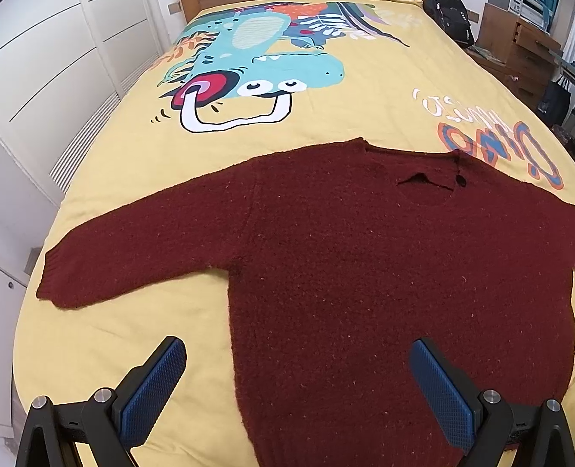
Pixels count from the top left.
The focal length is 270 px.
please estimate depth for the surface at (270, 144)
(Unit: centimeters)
43 centimeters
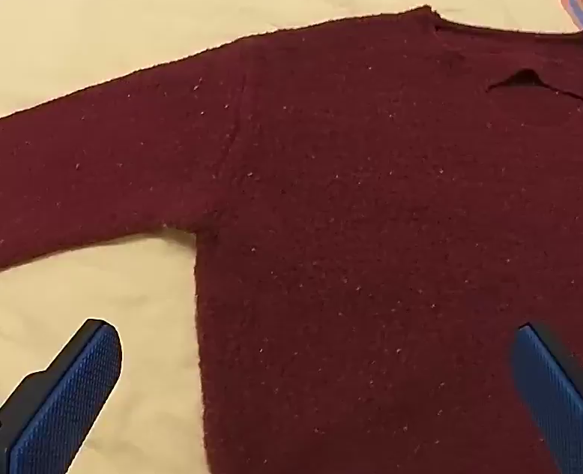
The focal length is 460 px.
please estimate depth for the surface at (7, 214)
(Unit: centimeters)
34 centimeters
